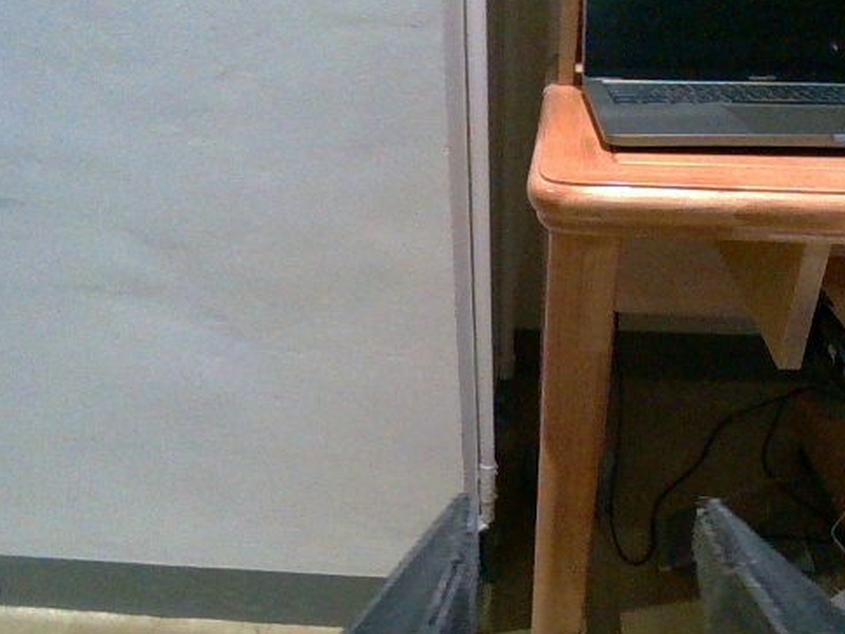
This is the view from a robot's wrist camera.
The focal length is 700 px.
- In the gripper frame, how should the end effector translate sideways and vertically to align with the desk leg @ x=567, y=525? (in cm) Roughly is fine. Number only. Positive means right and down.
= 2, 26
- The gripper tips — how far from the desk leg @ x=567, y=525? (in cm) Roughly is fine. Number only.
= 39
